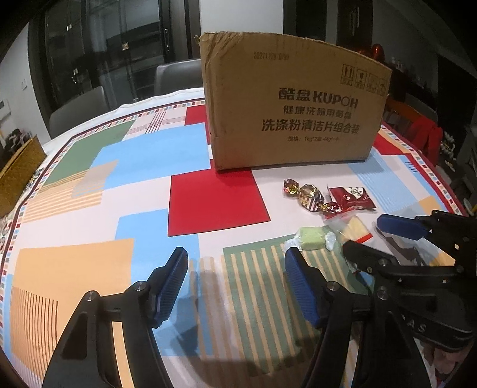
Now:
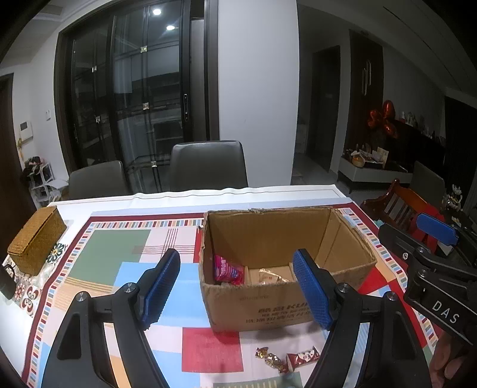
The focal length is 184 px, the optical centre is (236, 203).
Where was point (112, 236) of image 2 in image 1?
[94, 138]
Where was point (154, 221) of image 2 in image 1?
[140, 114]
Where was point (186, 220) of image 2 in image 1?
[175, 105]
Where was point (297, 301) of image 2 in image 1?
[322, 84]
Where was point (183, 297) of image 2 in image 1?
[173, 150]
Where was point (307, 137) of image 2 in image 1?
hidden
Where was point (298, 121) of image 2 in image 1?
hidden
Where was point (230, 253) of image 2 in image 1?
hidden
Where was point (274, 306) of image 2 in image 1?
[297, 85]
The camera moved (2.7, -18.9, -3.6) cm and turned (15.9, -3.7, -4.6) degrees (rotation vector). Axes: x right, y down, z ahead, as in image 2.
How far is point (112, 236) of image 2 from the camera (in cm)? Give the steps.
Same point in image 1: (94, 138)
Lens distortion: too large to triangulate
Depth by eye ≈ 43.6 cm
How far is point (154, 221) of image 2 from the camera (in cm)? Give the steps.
Same point in image 1: (140, 114)
Lens distortion: too large to triangulate
Depth by eye ≈ 50.2 cm
